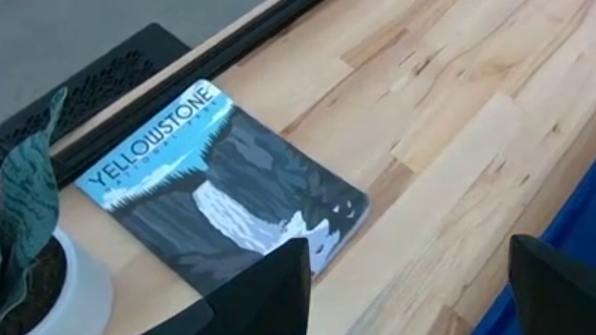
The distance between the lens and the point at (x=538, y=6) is 57.7cm.
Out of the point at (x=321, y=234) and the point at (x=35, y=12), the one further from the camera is the point at (x=35, y=12).
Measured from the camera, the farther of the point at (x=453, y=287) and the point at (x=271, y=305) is the point at (x=453, y=287).
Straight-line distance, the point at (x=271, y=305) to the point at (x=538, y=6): 62.9cm.
